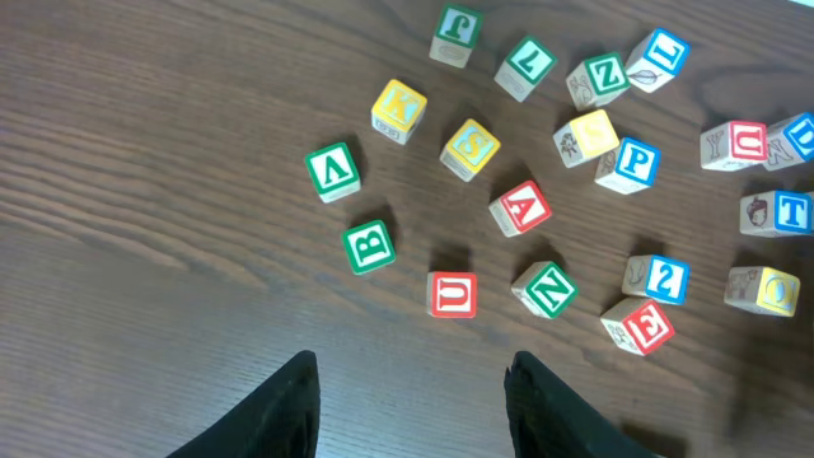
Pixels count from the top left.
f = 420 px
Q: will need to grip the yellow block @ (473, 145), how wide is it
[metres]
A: approximately 0.029 m
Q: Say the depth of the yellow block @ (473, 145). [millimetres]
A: approximately 294 mm
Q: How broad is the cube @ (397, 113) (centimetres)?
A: approximately 3.3 cm
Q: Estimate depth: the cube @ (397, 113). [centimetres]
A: approximately 29.2 cm
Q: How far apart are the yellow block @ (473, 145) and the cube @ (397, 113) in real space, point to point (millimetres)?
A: approximately 59 mm
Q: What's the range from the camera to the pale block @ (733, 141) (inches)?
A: approximately 12.3 in
